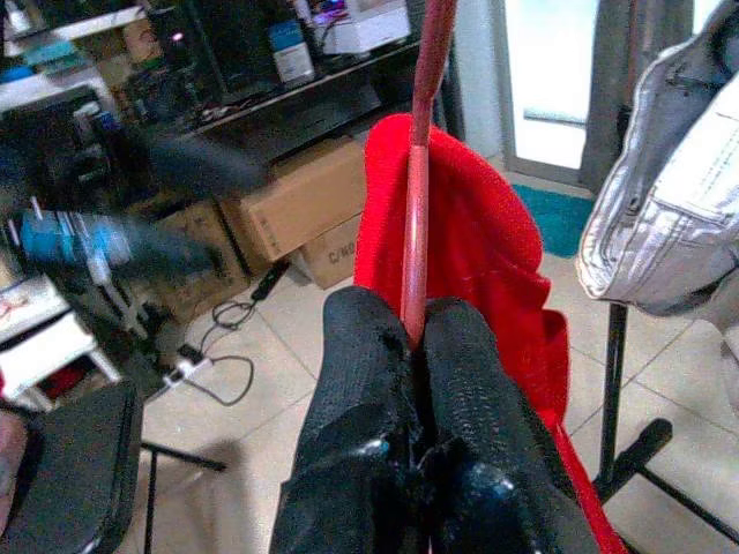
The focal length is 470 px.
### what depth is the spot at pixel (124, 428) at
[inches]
around 33.5 in

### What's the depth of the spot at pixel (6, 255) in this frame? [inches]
around 6.5 in

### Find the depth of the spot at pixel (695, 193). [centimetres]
around 35.8 cm

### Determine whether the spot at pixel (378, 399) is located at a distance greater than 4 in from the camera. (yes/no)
no

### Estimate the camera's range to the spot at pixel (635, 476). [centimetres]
around 88.0 cm

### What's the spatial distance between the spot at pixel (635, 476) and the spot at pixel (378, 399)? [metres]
around 1.032 m

